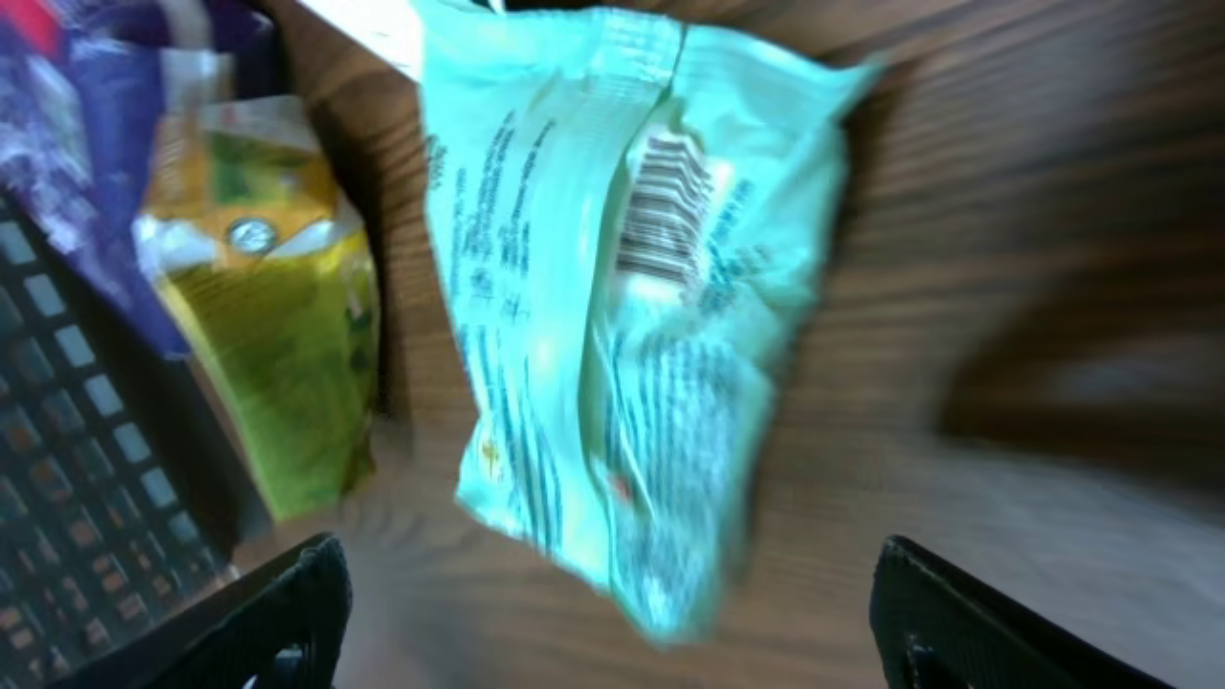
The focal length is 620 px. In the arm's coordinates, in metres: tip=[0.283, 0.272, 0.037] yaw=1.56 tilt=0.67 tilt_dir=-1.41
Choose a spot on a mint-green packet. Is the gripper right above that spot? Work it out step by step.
Mint-green packet: pixel (640, 159)
Spot straight below the gripper: (689, 484)
Offset right in the picture ≈ -0.012 m
Offset up in the picture ≈ 0.056 m
Picture right, in the arm's axes = (cos(yaw), sin(yaw)) = (cos(1.56), sin(1.56)) = (0.011, 1.000)
Picture up, in the arm's axes = (-sin(yaw), cos(yaw)) = (-1.000, 0.011)
Move = offset right × picture right + offset up × picture up = -0.012 × (0.011, 1.000) + 0.056 × (-1.000, 0.011) = (-0.056, -0.011) m
New position = tip + move = (0.283, 0.272) + (-0.056, -0.011) = (0.227, 0.261) m
Length of the move = √((-0.056)² + (-0.011)²) = 0.057 m
Lined up (within 0.02 m)? 0.057 ≥ 0.02, so no
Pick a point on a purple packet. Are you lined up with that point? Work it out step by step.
Purple packet: pixel (111, 64)
Spot straight below the gripper: (689, 484)
Offset right in the picture ≈ -0.166 m
Offset up in the picture ≈ 0.059 m
Picture right, in the arm's axes = (cos(yaw), sin(yaw)) = (cos(1.56), sin(1.56)) = (0.011, 1.000)
Picture up, in the arm's axes = (-sin(yaw), cos(yaw)) = (-1.000, 0.011)
Move = offset right × picture right + offset up × picture up = -0.166 × (0.011, 1.000) + 0.059 × (-1.000, 0.011) = (-0.061, -0.165) m
New position = tip + move = (0.283, 0.272) + (-0.061, -0.165) = (0.222, 0.107) m
Length of the move = √((-0.061)² + (-0.165)²) = 0.176 m
Lined up (within 0.02 m)? 0.176 ≥ 0.02, so no
